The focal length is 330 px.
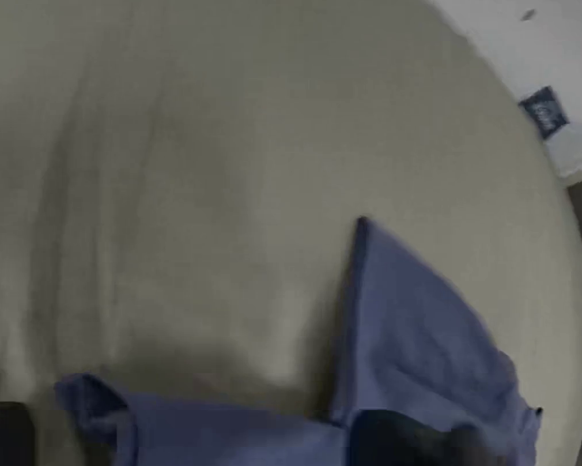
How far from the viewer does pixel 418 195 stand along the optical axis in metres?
0.209

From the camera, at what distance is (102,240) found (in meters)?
0.092

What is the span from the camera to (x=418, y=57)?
0.315 m

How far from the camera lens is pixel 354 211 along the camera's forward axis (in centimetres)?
16.5

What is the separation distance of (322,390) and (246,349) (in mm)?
40

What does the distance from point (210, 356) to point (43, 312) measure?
0.185 feet

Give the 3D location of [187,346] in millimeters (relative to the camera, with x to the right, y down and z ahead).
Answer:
(-33, 37, 99)

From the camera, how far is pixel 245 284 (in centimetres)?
11.8

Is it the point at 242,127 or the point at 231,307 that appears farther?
the point at 242,127

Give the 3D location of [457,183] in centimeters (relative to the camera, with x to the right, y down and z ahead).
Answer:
(14.2, -4.2, 25.7)

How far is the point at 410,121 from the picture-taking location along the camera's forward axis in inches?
9.37

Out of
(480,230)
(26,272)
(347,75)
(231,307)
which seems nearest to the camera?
(26,272)

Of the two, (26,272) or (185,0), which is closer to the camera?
(26,272)

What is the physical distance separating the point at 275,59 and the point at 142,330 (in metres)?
0.156

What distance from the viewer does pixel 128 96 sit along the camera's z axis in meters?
0.112

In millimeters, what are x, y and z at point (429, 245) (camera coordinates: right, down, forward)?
(89, 6, 201)

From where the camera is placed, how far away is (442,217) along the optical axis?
22.3cm

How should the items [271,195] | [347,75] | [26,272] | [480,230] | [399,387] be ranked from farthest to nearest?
[480,230] → [347,75] → [399,387] → [271,195] → [26,272]

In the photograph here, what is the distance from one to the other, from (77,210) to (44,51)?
0.078 metres

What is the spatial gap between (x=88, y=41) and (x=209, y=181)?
3.38 inches

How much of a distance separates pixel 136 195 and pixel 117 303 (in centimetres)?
3.8

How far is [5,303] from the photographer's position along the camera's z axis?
0.070 meters

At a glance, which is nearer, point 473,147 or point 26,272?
point 26,272
